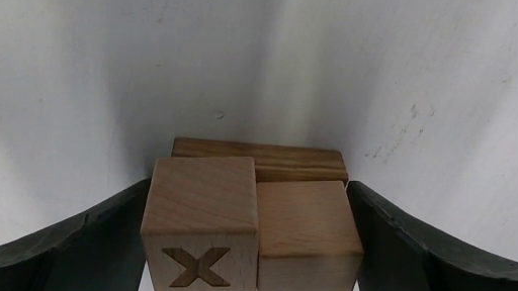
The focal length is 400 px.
Operator: Taking error as where the robot ended minus where it should be, in image x increasing rightward: if it should be at the X-marked cube located at (200, 238) but ended at the plain cube located at (307, 244), is the error negative or positive?
Robot: positive
Operator: A box must be placed so both the plain cube located at (307, 244) and the X-marked cube located at (200, 238) are to its left in the image. Which one should it sit just beside, the X-marked cube located at (200, 238) or the plain cube located at (307, 244)?
Robot: the plain cube
Operator: If y counts upward from the bottom of the image, does max(y of the long block located at (260, 163), y of the X-marked cube located at (200, 238)) equal the y of the long block located at (260, 163)?
Robot: yes
